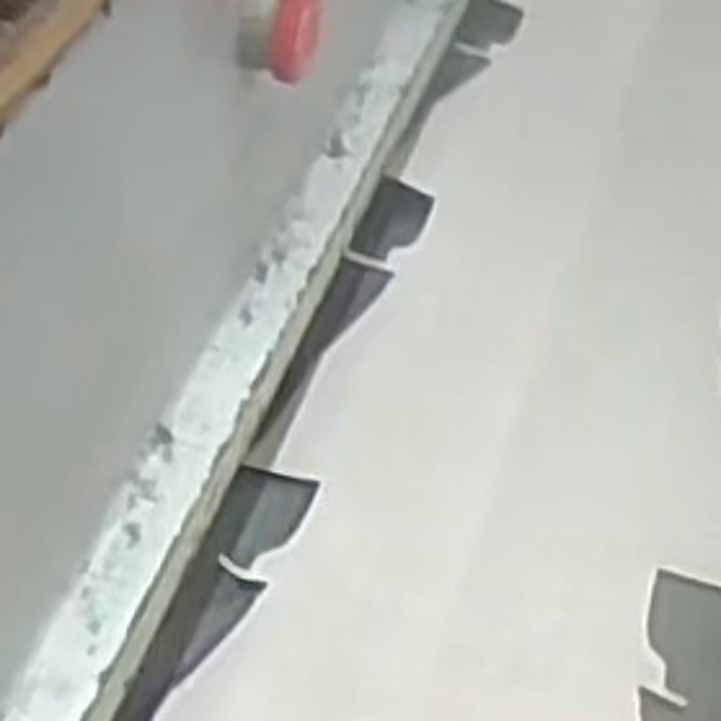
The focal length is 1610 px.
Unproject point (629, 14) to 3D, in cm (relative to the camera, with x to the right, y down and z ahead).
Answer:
(18.2, -23.4, 109.9)

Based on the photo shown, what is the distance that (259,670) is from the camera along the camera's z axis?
650 mm

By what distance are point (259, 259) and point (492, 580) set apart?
6.95 inches

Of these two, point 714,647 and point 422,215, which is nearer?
point 714,647

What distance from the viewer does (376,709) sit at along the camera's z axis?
2.123 feet

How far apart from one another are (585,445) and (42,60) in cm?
45.2

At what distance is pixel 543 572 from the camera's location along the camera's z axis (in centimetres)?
72.6

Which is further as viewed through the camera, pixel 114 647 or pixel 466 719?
pixel 466 719

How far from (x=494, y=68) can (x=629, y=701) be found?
44.3cm

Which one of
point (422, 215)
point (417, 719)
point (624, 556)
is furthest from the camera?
point (422, 215)

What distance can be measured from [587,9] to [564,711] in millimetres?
572

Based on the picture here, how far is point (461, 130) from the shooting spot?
0.919m

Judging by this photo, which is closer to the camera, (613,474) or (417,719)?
(417,719)

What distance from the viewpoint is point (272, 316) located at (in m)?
0.676

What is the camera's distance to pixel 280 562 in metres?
0.695

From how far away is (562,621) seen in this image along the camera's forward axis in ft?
2.311

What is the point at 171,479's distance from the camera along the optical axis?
601mm

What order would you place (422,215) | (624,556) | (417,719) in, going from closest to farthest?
(417,719) < (624,556) < (422,215)

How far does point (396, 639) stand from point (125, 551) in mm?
153

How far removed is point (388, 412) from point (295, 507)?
0.069 meters

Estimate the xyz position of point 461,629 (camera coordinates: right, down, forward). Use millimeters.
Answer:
(43, 115, 687)

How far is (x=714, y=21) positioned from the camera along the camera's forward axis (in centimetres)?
111.0

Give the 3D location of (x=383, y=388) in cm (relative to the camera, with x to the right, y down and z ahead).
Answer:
(1.1, 1.4, 77.9)
